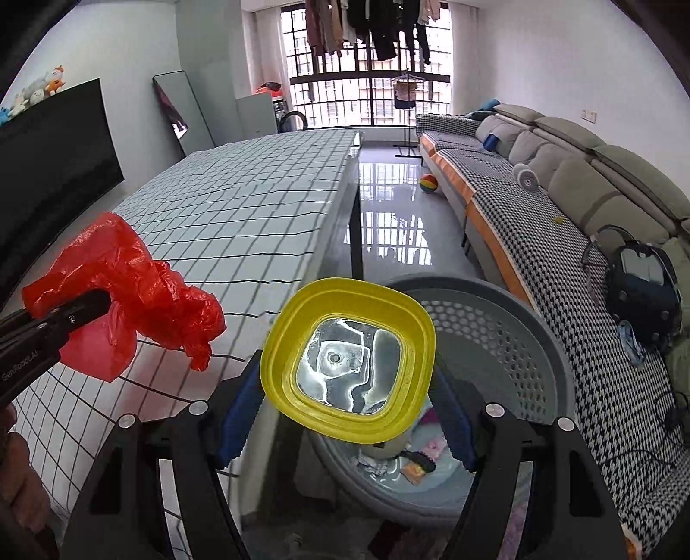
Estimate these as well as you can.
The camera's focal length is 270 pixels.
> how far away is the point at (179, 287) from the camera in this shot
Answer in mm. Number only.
134
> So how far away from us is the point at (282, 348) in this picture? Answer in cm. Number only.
11.6
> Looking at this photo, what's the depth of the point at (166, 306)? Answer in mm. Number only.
124
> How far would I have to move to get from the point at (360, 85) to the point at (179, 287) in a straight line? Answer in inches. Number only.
160.6
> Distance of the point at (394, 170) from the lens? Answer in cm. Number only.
255.2
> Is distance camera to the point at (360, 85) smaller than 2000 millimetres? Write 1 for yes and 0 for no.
0
